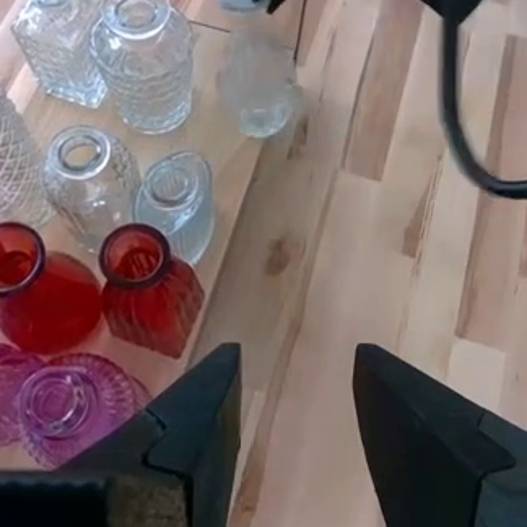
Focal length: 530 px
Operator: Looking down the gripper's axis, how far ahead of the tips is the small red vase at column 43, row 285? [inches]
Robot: 7.2 in
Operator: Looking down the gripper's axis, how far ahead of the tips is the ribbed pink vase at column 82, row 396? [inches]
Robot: 4.4 in
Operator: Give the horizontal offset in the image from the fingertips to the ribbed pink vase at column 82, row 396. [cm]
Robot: Left: 9.2 cm
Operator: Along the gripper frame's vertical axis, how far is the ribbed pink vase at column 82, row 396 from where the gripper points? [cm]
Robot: Down: 8.0 cm
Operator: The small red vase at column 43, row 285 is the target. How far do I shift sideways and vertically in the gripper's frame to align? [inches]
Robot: Left: 5.2 in, then down: 2.0 in
